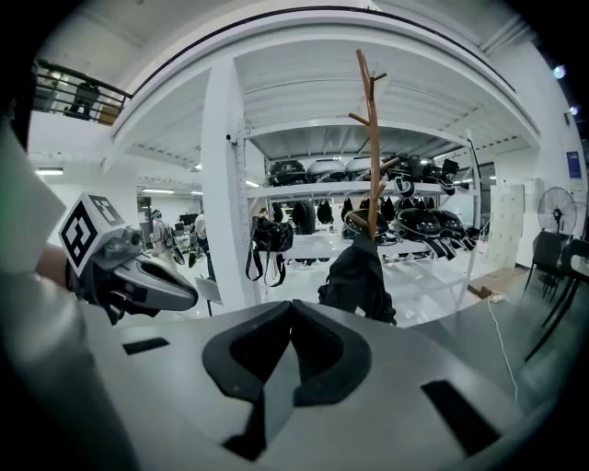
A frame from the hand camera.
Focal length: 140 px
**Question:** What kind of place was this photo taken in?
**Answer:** An indoor workshop or storage area

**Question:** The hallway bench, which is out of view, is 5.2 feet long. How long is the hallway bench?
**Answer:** 5.2 feet

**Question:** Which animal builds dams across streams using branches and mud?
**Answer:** The beaver

**Question:** How far is pixel (x=397, y=136) away from the backpack at (x=358, y=283) in centimeters?
**Answer:** 115.1 cm

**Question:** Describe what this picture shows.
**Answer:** A fisheye view from a gripper with dark jaws shows a white indoor space with shelves full of dark gear, a wooden stand with a black bag, another gripper-like device with a black-and-white marker on the left, and a fan and chairs on the right.

**Question:** Please identify which of pixel (x=323, y=141) and the backpack at (x=358, y=283) is nearest the camera.
**Answer:** the backpack at (x=358, y=283)

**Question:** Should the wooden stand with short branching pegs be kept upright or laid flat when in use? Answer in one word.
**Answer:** Upright

